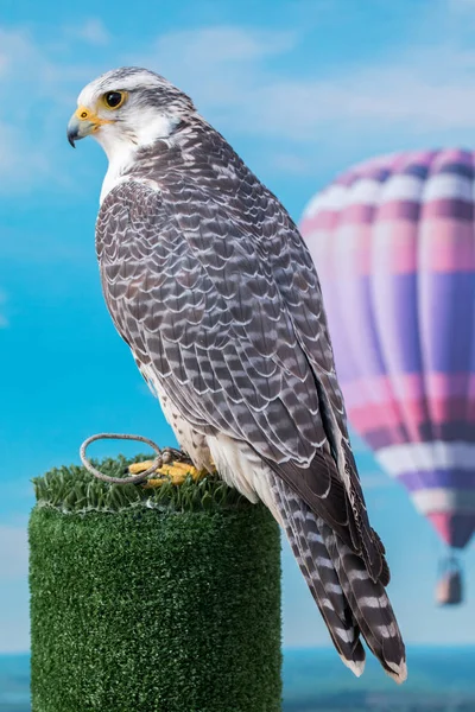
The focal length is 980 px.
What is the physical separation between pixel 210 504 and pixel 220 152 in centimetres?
109

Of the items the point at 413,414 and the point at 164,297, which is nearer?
the point at 164,297

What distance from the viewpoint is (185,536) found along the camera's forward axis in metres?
2.70

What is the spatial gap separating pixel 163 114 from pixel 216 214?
17.5 inches

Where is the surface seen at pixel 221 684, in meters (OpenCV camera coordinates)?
(-0.04, 0.92, 2.73)

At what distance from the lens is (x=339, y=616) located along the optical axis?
2.39 metres

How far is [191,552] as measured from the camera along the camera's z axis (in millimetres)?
2697

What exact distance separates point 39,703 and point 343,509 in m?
1.18

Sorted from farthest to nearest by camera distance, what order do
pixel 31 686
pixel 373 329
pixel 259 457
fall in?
pixel 373 329 > pixel 31 686 > pixel 259 457

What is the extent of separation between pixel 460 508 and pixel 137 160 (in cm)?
641

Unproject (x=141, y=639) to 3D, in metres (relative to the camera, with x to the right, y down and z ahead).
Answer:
(-0.26, 0.78, 2.68)

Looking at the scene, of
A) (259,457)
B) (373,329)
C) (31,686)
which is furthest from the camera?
(373,329)

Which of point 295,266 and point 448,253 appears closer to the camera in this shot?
point 295,266

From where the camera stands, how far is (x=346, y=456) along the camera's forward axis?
8.52 feet

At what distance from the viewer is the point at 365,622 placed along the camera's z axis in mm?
2379

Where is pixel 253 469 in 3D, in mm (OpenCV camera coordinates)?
(42, 297, 2551)

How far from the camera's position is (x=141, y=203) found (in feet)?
9.25

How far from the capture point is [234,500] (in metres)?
2.80

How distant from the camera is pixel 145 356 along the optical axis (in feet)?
8.91

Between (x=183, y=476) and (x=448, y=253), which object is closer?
(x=183, y=476)

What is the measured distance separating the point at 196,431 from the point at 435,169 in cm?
620

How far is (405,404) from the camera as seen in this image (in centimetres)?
788

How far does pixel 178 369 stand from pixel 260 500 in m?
0.49
